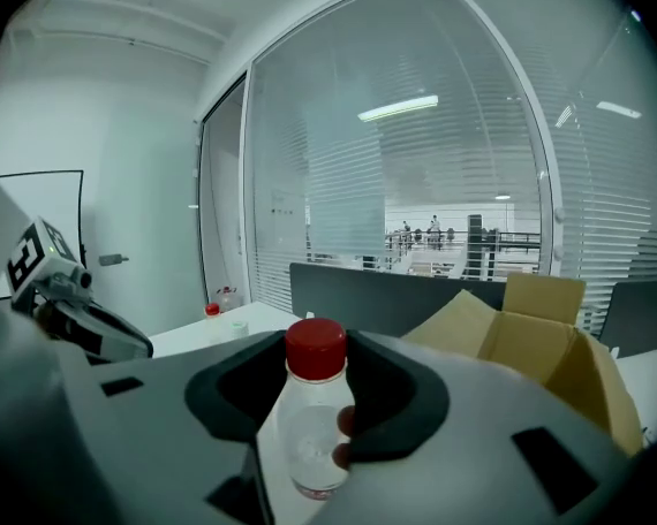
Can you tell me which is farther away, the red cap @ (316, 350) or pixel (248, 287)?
Pixel (248, 287) is the more distant one.
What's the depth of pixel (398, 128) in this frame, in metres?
It's 0.448 m away.
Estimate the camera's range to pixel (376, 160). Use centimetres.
51.9 cm or so.
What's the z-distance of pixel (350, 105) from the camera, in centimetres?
Looks like 49.8 cm.
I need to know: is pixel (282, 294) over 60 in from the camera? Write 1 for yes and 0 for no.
0
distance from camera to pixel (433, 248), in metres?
Around 0.482 m.
